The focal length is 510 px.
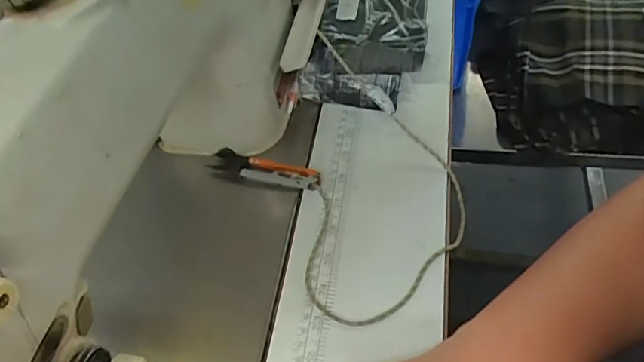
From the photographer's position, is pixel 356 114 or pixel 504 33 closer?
pixel 356 114

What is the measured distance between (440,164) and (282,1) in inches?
7.94

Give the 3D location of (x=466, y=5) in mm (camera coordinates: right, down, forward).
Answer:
(191, -232, 681)

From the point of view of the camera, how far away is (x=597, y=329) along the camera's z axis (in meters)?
0.313

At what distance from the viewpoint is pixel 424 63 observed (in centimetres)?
44.7

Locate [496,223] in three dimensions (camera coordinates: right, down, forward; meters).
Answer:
(0.413, 0.101, 1.216)

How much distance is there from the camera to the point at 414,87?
0.485 metres

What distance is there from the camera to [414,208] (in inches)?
16.59

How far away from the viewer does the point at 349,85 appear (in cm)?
47.1

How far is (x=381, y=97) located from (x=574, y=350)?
23.4 centimetres

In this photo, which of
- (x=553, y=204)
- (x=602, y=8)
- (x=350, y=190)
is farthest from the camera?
(x=553, y=204)

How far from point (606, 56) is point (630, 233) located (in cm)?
42.9

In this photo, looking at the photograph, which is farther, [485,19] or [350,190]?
[485,19]

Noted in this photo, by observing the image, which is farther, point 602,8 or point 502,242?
point 502,242

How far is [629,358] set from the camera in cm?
34.4

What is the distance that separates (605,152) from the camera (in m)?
0.702

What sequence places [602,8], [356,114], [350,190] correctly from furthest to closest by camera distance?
[602,8] → [356,114] → [350,190]

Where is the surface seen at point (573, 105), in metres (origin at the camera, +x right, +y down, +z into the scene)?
(0.326, -0.098, 0.667)

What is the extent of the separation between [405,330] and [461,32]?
20.20 inches

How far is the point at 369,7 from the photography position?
17.97 inches

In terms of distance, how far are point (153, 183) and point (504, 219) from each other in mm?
939

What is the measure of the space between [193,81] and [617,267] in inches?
13.08

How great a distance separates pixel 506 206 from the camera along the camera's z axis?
1196 millimetres
